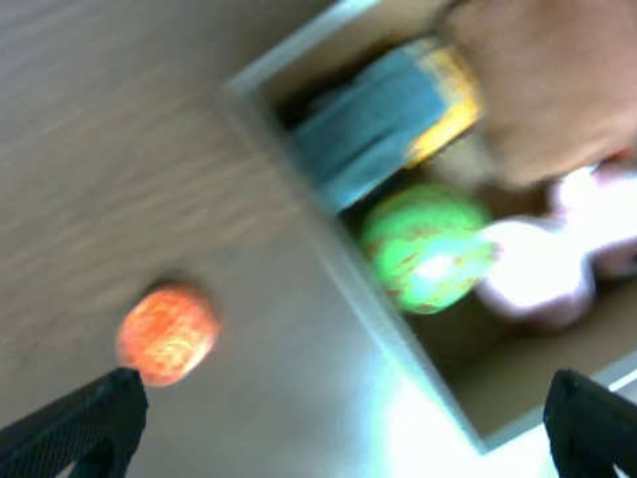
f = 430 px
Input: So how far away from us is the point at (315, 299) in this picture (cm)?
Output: Around 28.0 cm.
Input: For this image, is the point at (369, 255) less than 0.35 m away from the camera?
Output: Yes.
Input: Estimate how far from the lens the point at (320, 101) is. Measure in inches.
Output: Around 8.3 in.
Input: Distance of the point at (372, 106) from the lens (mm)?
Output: Around 204 mm.
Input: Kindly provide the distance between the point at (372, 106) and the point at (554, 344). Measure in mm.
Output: Around 150 mm.
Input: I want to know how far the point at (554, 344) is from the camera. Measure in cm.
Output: Around 21.3 cm.
